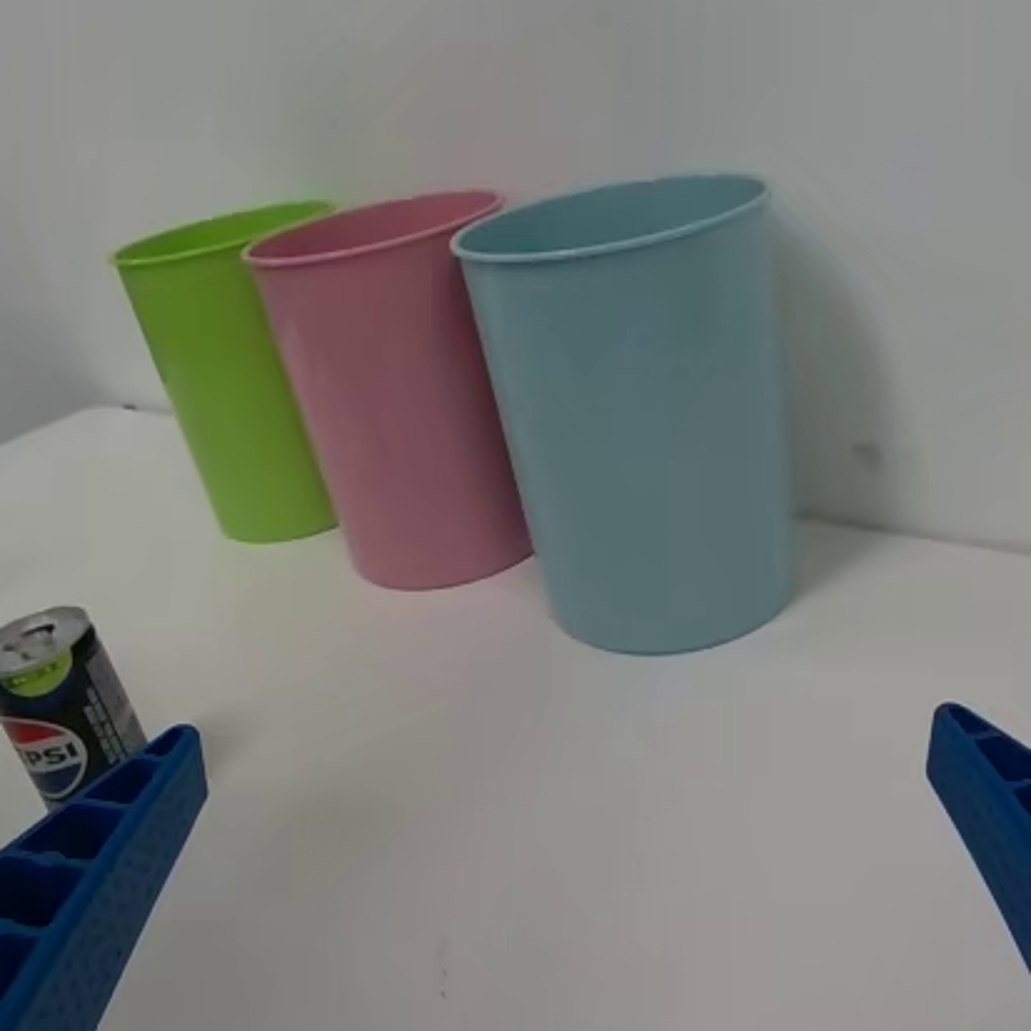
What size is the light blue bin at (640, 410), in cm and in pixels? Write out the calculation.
Physical span ≈ 26.7 cm
Edge pixels: (606, 187), (661, 656)
Span in pixels = √((661 − 606)² + (656 − 187)²) = 472 px
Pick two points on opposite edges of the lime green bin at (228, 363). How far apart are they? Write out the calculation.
Physical span ≈ 25.2 cm
Edge pixels: (221, 214), (226, 534)
Span in pixels = √((226 − 221)² + (534 − 214)²) = 320 px
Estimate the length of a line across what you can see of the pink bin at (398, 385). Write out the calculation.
Physical span ≈ 26.7 cm
Edge pixels: (368, 205), (462, 583)
Span in pixels = √((462 − 368)² + (583 − 205)²) = 390 px
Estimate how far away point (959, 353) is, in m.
0.525
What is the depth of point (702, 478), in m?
0.479
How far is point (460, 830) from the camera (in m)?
0.435
